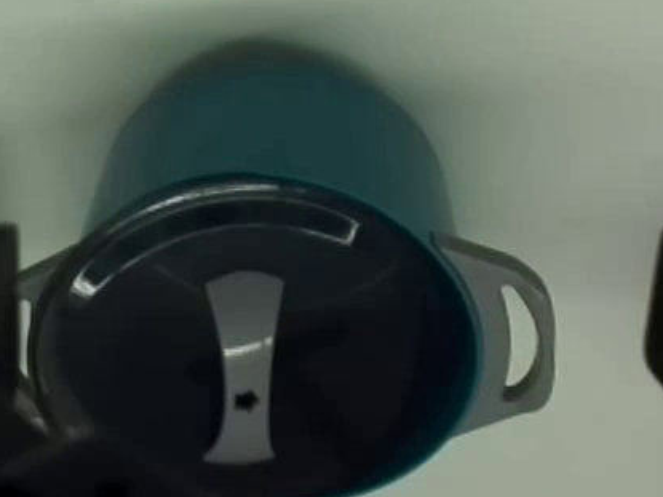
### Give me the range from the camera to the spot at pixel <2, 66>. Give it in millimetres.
360 mm.

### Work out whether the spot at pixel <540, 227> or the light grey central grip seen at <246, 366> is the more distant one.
The spot at pixel <540, 227>.

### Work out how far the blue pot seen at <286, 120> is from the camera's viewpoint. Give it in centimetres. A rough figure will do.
31 cm.

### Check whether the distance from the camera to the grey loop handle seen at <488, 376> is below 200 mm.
No.

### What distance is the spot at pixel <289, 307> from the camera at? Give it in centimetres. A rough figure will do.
31 cm.

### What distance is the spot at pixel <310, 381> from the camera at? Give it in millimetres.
320 mm.

